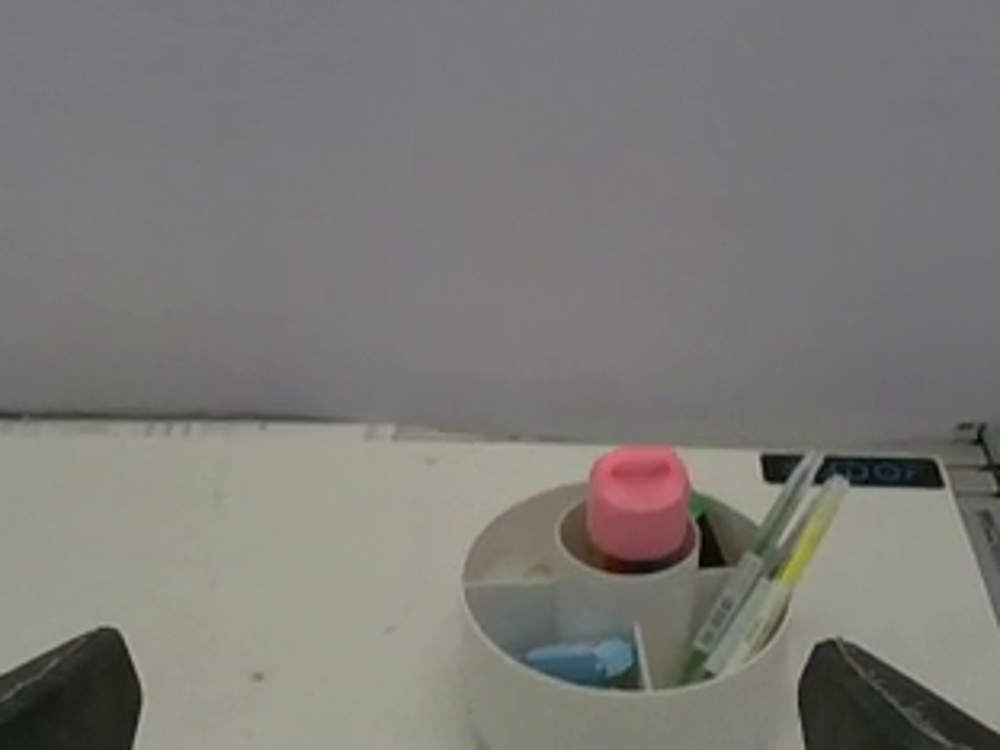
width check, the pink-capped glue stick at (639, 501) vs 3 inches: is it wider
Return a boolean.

false

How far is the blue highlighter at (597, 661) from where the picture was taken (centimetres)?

52.8 centimetres

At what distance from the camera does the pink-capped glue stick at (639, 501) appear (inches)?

20.2 inches

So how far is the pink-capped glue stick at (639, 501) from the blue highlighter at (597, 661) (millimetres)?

70 millimetres

